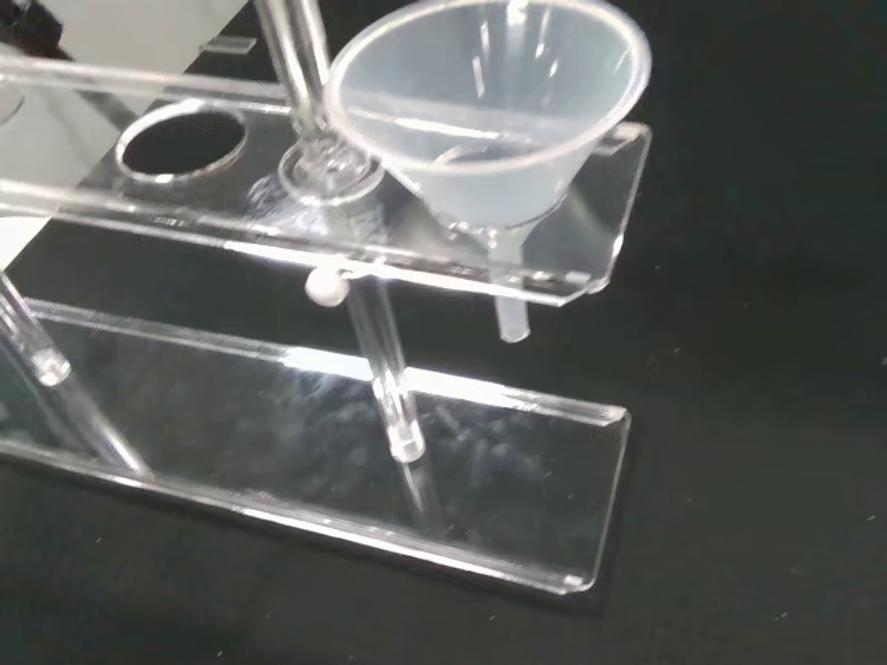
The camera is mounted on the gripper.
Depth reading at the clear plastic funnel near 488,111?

about 26.3 centimeters

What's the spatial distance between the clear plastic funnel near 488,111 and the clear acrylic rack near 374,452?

about 19.8 centimeters

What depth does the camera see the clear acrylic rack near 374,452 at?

about 40.8 centimeters

